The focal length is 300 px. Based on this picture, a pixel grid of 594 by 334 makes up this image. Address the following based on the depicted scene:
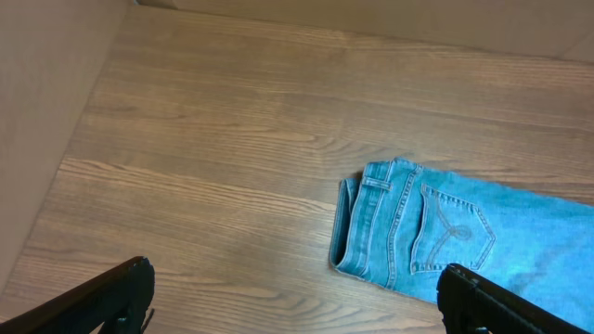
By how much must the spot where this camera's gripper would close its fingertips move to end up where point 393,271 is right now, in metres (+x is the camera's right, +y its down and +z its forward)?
(0.152, 0.132, 0.384)

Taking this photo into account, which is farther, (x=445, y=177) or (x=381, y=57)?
(x=381, y=57)

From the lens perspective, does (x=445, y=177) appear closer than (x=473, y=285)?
No

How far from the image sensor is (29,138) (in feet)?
1.64

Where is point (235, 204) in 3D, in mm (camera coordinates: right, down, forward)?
(-113, 66, 540)

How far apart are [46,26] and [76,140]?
0.665 feet

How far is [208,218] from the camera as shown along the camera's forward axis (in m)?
0.53

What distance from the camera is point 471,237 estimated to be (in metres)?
0.50

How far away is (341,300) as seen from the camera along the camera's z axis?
0.49 metres

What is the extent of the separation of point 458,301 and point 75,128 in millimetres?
713

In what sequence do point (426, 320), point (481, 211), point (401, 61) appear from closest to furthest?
point (426, 320)
point (481, 211)
point (401, 61)

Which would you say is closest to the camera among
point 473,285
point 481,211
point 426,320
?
point 473,285

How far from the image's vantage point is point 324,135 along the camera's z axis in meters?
0.58

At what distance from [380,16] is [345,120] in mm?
219

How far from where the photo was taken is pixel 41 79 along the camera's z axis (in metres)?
0.50

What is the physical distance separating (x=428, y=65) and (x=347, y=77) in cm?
17.0

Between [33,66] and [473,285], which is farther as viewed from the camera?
[33,66]

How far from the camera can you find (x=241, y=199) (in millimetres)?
542

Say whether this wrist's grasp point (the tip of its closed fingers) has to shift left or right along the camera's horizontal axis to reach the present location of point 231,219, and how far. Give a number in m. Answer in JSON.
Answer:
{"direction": "left", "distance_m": 0.117}

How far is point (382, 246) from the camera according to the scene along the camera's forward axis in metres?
0.49

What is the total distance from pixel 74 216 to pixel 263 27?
52.6cm

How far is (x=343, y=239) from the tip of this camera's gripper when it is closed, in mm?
431

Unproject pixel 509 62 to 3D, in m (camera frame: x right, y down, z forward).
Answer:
(0.435, -0.217, 0.616)

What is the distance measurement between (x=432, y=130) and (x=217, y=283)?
476 mm

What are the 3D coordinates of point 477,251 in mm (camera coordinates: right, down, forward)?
(297, 140, 496)

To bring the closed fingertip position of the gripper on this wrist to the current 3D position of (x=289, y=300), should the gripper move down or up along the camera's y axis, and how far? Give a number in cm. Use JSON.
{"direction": "down", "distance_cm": 18.2}

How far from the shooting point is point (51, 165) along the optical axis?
553mm
